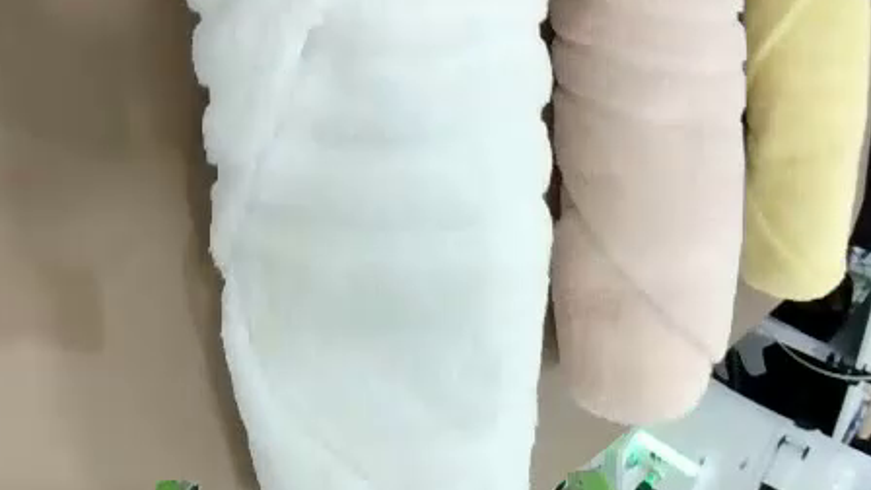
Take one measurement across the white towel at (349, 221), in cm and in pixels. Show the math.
Physical span ~ 8.2 cm
Edge pixels: (211, 237), (545, 199)
Apparent span = sqrt((545 - 211)**2 + (237 - 199)**2) = 336 px
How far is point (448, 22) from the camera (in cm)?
12.9
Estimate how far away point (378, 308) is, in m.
0.152
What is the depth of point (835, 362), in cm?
166.8
